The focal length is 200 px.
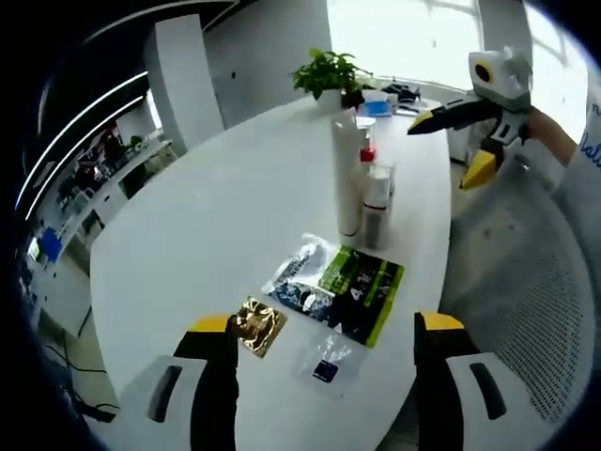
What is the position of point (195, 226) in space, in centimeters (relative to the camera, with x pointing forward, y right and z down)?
(37.6, -27.2, -1.0)

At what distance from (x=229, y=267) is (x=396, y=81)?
236.0 cm

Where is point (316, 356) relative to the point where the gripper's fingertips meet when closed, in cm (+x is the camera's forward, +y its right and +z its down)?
(6.6, -0.1, 8.8)

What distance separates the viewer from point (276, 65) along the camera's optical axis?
74.08 inches

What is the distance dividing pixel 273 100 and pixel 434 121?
9.237ft

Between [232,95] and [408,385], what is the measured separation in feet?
11.37

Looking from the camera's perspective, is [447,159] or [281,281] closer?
[281,281]

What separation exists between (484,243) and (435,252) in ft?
0.27

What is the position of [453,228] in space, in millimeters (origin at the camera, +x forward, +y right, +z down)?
(296, 236, -5)

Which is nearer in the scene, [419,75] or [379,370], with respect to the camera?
[379,370]

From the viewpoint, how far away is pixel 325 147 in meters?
0.56

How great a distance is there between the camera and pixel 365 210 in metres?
0.23

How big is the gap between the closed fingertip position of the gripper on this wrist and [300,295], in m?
0.13

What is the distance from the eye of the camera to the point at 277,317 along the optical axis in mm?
228

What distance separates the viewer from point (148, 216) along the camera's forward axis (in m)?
0.45

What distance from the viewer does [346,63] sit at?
0.73 m

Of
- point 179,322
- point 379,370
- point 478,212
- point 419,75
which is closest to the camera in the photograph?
point 379,370

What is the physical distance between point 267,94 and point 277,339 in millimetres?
2985

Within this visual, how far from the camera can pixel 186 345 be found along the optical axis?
0.06 m

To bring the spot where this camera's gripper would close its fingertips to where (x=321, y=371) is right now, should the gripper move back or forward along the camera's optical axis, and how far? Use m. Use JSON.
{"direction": "forward", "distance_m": 0.053}

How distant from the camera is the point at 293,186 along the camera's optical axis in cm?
42.3

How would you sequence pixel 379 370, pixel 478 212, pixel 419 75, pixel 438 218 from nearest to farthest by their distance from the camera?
pixel 379 370 → pixel 478 212 → pixel 438 218 → pixel 419 75

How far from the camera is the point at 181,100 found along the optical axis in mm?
1580

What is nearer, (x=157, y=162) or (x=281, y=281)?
(x=281, y=281)

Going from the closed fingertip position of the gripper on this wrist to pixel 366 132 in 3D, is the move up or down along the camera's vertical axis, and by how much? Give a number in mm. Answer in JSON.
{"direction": "up", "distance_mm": 170}

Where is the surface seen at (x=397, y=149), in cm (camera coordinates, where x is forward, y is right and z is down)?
(50.9, 22.4, -23.5)

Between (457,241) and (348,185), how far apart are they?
221 millimetres
